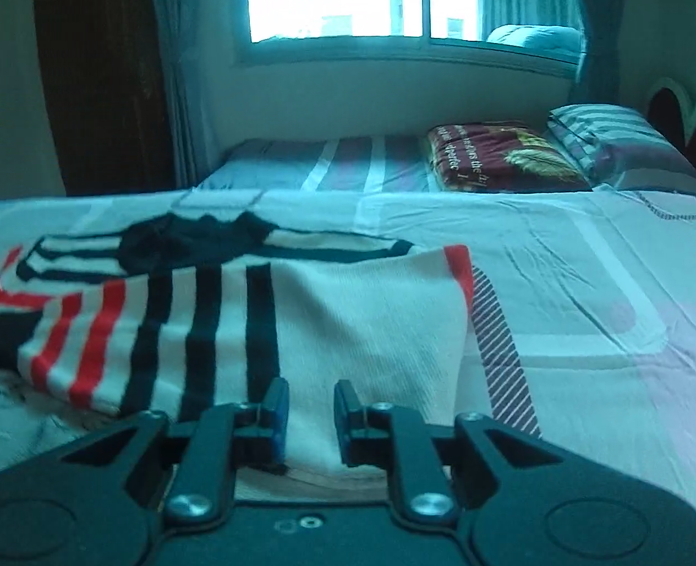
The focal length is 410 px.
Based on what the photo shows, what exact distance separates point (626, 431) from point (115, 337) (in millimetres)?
317

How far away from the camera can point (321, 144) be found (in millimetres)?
1689

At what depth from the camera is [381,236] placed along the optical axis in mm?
368

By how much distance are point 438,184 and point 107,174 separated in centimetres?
174.1

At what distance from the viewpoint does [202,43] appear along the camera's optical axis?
1.522 meters

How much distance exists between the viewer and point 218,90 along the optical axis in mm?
1651

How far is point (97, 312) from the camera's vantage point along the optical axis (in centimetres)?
25.4

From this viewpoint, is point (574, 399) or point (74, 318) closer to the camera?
point (574, 399)

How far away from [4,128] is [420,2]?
212.5cm

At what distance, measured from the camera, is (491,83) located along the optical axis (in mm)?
1592

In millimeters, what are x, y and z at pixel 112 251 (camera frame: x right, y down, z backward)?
(-224, -32, -346)

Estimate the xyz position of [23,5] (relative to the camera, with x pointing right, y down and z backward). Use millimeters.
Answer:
(-1697, -1537, -1282)

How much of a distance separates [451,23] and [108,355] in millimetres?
2902

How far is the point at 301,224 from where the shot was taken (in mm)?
384

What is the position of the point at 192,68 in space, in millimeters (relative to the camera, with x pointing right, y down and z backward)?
(-657, -939, -1517)

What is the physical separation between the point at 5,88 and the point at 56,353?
222.3 cm

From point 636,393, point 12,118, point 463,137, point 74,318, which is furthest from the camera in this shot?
point 12,118

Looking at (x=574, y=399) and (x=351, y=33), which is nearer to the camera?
(x=574, y=399)

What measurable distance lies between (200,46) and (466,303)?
5.934 feet

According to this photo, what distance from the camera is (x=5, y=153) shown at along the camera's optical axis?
1494 millimetres

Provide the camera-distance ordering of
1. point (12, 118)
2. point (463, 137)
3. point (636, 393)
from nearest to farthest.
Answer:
point (636, 393) < point (463, 137) < point (12, 118)

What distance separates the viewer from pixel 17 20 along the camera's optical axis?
1.295 meters

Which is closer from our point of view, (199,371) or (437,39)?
(199,371)
